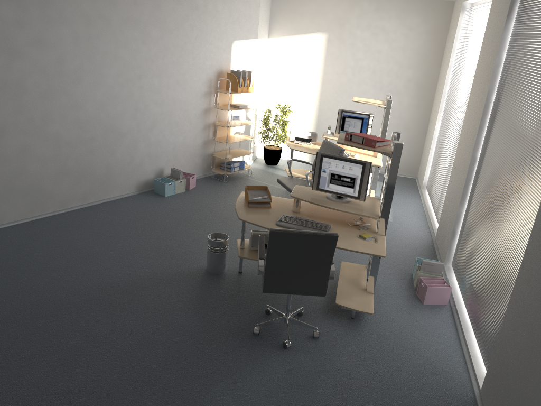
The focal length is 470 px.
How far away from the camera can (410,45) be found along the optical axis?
7.86m

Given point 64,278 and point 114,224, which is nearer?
point 64,278

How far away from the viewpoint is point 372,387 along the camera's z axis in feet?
11.1

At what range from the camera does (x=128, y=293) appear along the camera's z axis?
4232 millimetres

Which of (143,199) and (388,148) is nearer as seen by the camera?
(388,148)

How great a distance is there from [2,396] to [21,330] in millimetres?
697

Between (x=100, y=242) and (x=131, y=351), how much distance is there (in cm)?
190

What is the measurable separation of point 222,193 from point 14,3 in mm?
3423

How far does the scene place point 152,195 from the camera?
655 centimetres

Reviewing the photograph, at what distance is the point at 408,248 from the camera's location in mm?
5691

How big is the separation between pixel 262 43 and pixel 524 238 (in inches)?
232

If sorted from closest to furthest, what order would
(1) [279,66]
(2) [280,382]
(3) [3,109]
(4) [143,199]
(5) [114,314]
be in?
1. (2) [280,382]
2. (5) [114,314]
3. (3) [3,109]
4. (4) [143,199]
5. (1) [279,66]

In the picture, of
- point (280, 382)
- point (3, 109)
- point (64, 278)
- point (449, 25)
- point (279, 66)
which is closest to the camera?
point (280, 382)

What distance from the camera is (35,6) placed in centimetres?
483

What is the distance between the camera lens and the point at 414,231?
20.3ft

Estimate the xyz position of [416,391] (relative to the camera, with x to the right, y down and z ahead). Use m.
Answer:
(1.05, 1.36, 3.39)

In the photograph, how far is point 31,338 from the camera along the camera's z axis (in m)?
3.55

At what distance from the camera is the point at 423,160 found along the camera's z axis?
815cm

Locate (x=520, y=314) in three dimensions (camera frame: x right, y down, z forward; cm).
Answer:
(155, 69, 291)

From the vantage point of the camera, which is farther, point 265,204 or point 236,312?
point 265,204

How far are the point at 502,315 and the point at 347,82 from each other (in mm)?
5703

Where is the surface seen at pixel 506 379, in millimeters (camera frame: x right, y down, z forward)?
(1488, 1113, 2949)

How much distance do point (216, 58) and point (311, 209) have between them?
3493 millimetres
